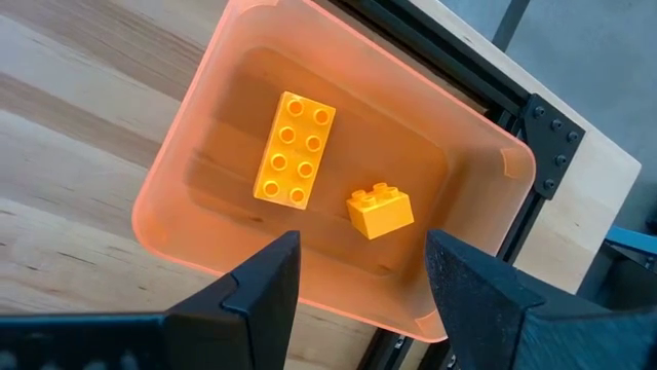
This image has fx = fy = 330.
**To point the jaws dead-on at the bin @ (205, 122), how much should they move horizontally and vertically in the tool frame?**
88 mm to the left; 21 mm up

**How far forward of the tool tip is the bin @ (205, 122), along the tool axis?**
103 mm

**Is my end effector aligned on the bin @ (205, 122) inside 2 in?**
nope

